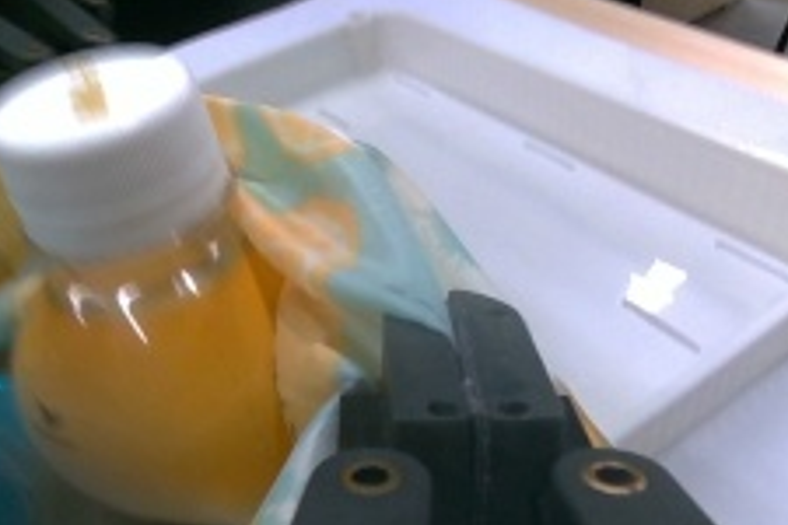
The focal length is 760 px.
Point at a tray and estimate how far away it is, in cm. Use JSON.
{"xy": [681, 253], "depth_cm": 30.9}
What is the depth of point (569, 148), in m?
0.37
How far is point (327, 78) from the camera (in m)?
0.46
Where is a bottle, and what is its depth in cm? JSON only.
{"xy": [145, 341], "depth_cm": 9.0}
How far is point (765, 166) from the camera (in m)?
0.29
